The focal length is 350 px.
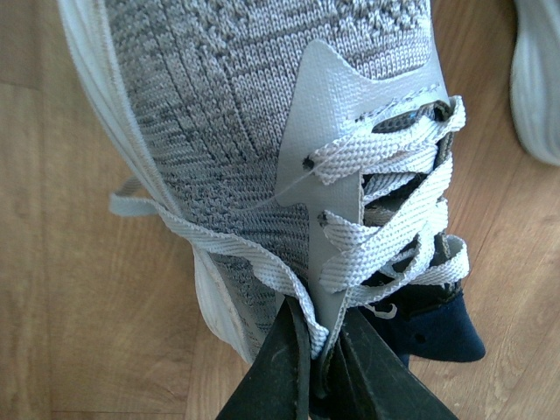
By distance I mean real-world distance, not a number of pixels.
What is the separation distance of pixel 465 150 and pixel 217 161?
0.26 metres

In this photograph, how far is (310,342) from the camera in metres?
0.07

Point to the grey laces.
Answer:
(409,212)

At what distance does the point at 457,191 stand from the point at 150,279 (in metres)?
0.26

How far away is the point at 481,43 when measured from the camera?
245 mm

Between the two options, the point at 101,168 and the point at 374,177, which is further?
the point at 101,168

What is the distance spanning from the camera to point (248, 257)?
8.4 cm

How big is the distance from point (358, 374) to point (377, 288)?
2.6 cm

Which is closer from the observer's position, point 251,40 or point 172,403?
point 251,40

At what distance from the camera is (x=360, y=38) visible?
0.07 m

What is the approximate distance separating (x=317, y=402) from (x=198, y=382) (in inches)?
10.54

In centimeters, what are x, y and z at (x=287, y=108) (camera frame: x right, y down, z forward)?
(0.2, -2.2, 7.1)

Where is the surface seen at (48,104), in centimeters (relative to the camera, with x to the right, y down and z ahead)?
(-14.3, -6.8, 21.3)

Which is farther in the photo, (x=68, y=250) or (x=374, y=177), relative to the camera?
(x=68, y=250)

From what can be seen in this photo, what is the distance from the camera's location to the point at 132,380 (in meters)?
0.30

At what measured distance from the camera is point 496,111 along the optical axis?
0.27 m

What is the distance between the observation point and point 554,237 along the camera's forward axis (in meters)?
0.32

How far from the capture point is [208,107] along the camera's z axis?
0.07m
